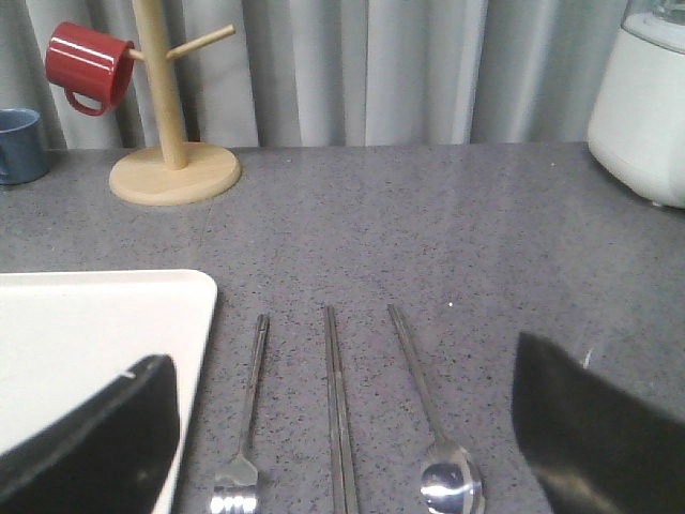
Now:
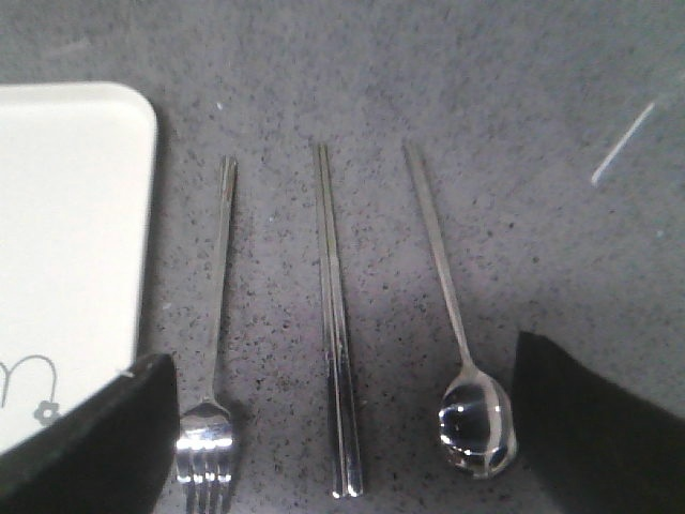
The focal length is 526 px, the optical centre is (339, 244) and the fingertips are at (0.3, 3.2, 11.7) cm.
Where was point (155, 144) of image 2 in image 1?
[215, 303]
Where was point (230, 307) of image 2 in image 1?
[259, 407]
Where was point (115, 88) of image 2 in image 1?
[190, 272]
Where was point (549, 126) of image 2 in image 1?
[491, 298]
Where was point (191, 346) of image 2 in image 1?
[227, 432]
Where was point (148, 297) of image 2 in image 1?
[198, 400]
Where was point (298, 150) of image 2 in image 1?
[313, 310]
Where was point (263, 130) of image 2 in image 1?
[289, 299]
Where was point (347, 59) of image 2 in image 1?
[348, 260]
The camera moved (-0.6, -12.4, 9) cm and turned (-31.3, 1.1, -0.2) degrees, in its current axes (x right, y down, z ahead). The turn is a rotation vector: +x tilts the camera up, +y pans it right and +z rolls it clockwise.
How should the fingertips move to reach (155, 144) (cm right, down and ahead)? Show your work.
Same point in image 1: (215, 303)
Lens distortion: small
Without the rotation = (215, 303) rotated by (31.3, -1.1, 0.2) degrees = (192, -1)
Disparity in y = -1 − 144 = -145 px
Pixels from centre = -1 − 244 = -245 px
Depth = (focal length × move down − pixels from centre × move ahead) ÷ disparity = (526 × (-12.4) − (-245) × 9) ÷ (-145) = (-6522.4 − (-2205)) ÷ (-145) = -4317.4 ÷ (-145) = 29.8 cm
Right of the camera = (x − centre x) × depth ÷ focal length = (155 − 339) × 29.8 ÷ 526 = -10.4 cm
Down from the camera = (y − centre y) × depth ÷ focal length = (144 − 244) × 29.8 ÷ 526 = -5.7 cm
Offset = (right, down, depth) − fingertips = (-10.4, -5.7, 29.8) − (0.3, 3.2, 11.7) = (-10.7, -8.9, 18.1) cm
Between the fingers? no
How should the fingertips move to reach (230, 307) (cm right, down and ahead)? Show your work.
Same point in image 1: (259, 407)
Lens distortion: small
Without the rotation = (259, 407) rotated by (31.3, -1.1, 0.2) degrees = (250, 112)
Disparity in y = 112 − 307 = -195 px
Pixels from centre = 112 − 244 = -132 px
Depth = (focal length × move down − pixels from centre × move ahead) ÷ disparity = (526 × (-12.4) − (-132) × 9) ÷ (-195) = (-6522.4 − (-1188)) ÷ (-195) = -5334.4 ÷ (-195) = 27.4 cm
Right of the camera = (x − centre x) × depth ÷ focal length = (230 − 339) × 27.4 ÷ 526 = -5.7 cm
Down from the camera = (y − centre y) × depth ÷ focal length = (307 − 244) × 27.4 ÷ 526 = 3.3 cm
Offset = (right, down, depth) − fingertips = (-5.7, 3.3, 27.4) − (0.3, 3.2, 11.7) = (-6.0, 0.1, 15.7) cm
Between the fingers? no
